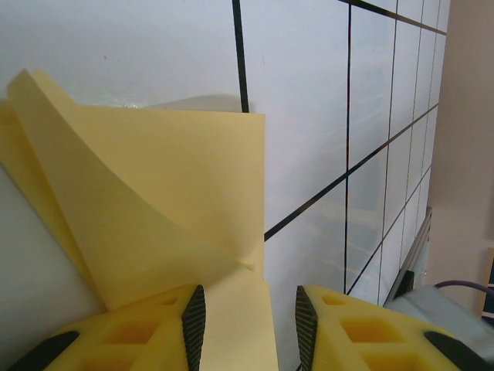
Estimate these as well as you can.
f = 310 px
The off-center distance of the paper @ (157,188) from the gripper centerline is 25 mm to the left.
